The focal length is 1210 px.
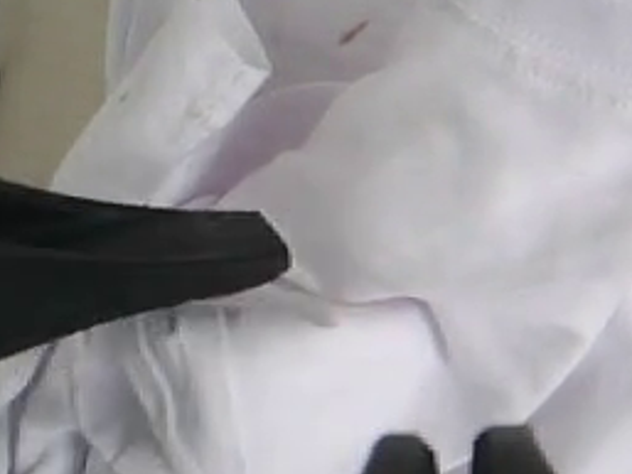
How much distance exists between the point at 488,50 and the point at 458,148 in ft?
0.072

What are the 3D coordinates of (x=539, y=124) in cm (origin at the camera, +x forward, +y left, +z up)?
(24.7, -4.6, 2.3)

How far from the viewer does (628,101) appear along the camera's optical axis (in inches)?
9.37

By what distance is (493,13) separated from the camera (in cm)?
24.9

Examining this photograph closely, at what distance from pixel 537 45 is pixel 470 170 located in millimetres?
31

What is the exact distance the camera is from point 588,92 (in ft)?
0.788

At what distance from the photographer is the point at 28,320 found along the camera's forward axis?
0.204 meters

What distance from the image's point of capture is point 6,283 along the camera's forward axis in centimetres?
20.1

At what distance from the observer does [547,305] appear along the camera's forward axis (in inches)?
9.97

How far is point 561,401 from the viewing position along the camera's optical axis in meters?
0.254

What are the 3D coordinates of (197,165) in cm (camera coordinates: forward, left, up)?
(31.4, 3.0, 1.8)

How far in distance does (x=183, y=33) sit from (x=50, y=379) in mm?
109

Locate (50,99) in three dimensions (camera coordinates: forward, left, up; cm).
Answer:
(44.8, 9.5, 5.0)

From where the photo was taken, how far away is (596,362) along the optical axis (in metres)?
0.250

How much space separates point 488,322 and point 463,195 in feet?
0.093

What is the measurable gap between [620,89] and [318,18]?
0.478 feet

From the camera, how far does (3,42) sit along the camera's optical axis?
0.470 metres
